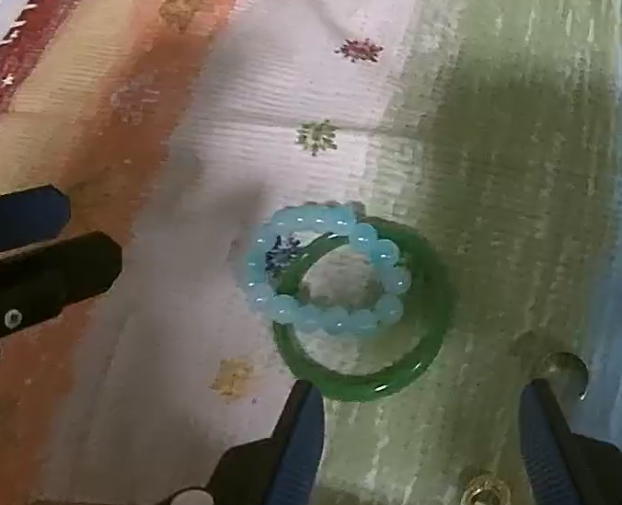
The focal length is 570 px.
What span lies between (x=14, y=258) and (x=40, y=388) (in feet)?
0.52

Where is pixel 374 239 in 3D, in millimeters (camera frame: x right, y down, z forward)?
(26, -5, 228)

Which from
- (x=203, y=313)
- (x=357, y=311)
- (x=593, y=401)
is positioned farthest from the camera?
(x=203, y=313)

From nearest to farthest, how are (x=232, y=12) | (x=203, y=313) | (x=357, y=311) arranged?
(x=357, y=311)
(x=203, y=313)
(x=232, y=12)

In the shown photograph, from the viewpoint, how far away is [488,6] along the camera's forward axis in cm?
26.1

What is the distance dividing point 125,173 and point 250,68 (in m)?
0.09

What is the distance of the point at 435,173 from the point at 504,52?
0.07m

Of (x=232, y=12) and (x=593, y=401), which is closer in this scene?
(x=593, y=401)

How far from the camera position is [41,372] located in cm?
26.9

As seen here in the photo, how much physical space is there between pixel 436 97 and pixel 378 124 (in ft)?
0.10

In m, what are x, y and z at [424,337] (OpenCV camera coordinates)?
(0.044, 0.033, 0.215)

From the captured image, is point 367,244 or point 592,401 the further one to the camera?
point 367,244

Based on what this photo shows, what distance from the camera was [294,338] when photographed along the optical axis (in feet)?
0.77

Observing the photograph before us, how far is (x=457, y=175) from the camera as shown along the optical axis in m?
0.23

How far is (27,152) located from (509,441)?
33.6cm

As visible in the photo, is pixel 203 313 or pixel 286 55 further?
pixel 286 55

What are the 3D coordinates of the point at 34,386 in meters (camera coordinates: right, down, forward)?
(-0.149, 0.068, 0.267)

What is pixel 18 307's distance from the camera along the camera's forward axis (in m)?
0.13

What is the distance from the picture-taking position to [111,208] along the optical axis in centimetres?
29.5

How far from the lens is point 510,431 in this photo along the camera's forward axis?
193mm

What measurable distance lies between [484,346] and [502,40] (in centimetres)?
15.1

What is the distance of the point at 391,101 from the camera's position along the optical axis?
260 millimetres

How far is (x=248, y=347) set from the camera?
0.24m
